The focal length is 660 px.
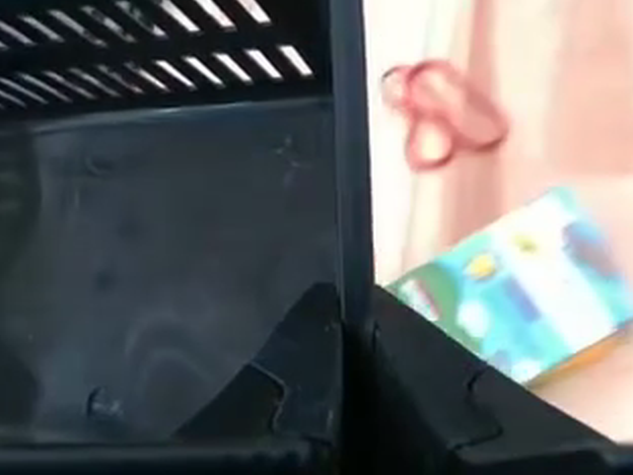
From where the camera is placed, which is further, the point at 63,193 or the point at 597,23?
the point at 597,23

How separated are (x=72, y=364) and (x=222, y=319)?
0.040 m

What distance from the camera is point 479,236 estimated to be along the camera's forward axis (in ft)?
1.076

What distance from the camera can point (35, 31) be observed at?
120 millimetres

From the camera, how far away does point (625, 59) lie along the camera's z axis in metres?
0.366

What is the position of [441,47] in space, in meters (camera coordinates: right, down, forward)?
(0.078, -0.119, 0.410)

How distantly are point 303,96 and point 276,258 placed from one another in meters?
0.037

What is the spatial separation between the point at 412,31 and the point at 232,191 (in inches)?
12.23

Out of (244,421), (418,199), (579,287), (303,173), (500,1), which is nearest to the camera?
(244,421)

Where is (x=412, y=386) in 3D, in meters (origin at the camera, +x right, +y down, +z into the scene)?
(0.010, 0.016, 0.072)

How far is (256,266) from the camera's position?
0.482 ft

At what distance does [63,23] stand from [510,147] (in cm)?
29.6

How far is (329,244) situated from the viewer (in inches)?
5.64

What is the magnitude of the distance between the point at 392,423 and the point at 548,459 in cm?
3.7

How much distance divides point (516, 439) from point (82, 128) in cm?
13.5

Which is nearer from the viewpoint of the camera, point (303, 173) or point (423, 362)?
point (423, 362)

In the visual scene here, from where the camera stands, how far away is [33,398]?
15.9cm

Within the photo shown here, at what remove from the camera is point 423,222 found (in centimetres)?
37.1

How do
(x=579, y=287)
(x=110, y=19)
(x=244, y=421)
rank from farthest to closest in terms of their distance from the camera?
(x=579, y=287), (x=110, y=19), (x=244, y=421)

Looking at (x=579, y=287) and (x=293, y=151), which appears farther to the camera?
(x=579, y=287)

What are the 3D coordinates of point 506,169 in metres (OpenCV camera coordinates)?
(0.104, -0.038, 0.366)

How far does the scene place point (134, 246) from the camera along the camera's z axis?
0.155m

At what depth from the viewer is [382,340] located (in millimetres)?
84
